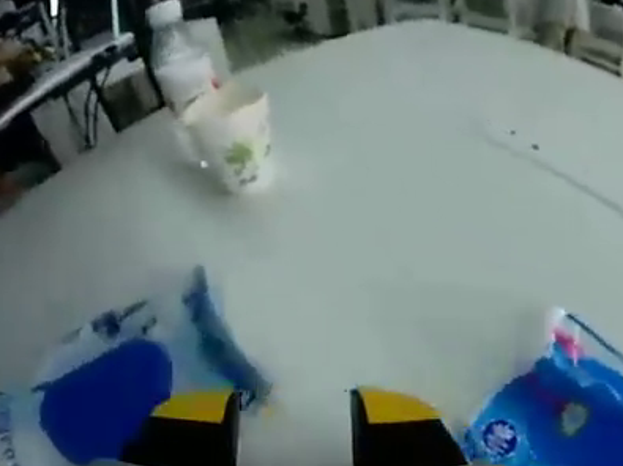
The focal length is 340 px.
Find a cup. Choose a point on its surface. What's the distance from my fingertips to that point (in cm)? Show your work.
Where the fingertips would meet: at (314, 367), depth: about 12.8 cm
Cup: at (227, 125), depth: about 23.6 cm
Forward = object depth - fingertip depth = 23.6 - 12.8 = 10.8 cm
Right of the fingertips: about -5.4 cm
Down from the fingertips: about -13.4 cm
Total distance = sqrt(forward^2 + right^2 + down^2) = sqrt(10.8^2 + (-5.4)^2 + (-13.4)^2) = 18.0 cm
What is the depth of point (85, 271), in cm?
26.0
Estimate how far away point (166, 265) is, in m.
0.247
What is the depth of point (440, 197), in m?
0.245
